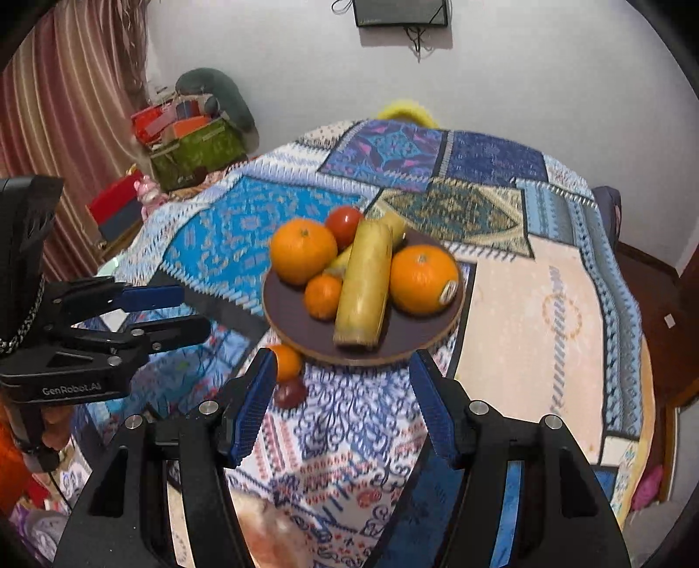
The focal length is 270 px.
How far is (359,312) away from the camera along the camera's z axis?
192 millimetres

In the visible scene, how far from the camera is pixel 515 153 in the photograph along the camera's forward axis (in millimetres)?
402

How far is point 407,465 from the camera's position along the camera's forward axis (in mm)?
157

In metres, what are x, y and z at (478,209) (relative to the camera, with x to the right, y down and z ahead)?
(0.204, -0.118, 0.353)

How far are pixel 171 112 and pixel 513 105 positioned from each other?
175.4 centimetres

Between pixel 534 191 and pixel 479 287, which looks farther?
pixel 534 191

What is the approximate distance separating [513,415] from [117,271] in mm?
563

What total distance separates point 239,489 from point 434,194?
1.464 ft

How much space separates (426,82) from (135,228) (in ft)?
4.51

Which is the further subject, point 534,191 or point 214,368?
point 534,191

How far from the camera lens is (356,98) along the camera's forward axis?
42.66 inches

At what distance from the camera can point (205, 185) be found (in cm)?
91.5

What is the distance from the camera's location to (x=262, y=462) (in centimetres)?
16.4

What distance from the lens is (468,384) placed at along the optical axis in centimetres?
19.1

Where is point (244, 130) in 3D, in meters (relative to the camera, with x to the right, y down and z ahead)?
(-0.579, -0.956, 1.348)

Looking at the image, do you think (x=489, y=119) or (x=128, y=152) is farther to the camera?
(x=128, y=152)

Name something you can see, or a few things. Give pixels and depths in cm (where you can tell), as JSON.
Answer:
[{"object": "white wall", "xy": [546, 79]}, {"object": "plate", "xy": [288, 319], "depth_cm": 24.0}]

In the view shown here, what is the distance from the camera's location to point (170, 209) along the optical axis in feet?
1.28
